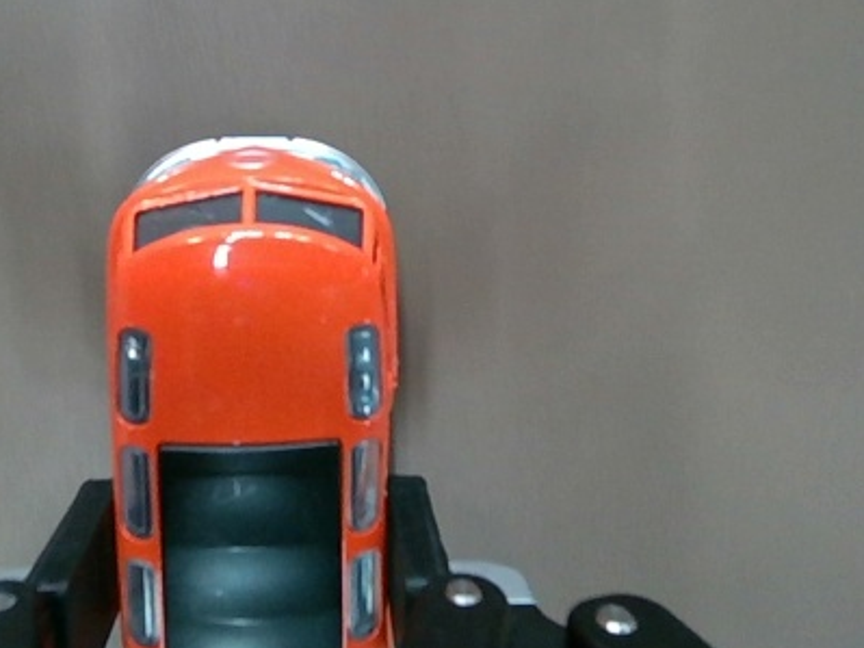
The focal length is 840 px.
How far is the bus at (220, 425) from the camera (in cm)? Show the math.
Actual span ≈ 4.3 cm
Endpoints: (113, 425), (390, 425)
Span in the image = 390 - 113 = 277 px
Depth = focal length · actual span / span in the image = 840 · 4.3 / 277 = 13.0 cm
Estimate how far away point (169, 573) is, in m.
0.129
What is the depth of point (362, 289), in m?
0.130
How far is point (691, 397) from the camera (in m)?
0.174
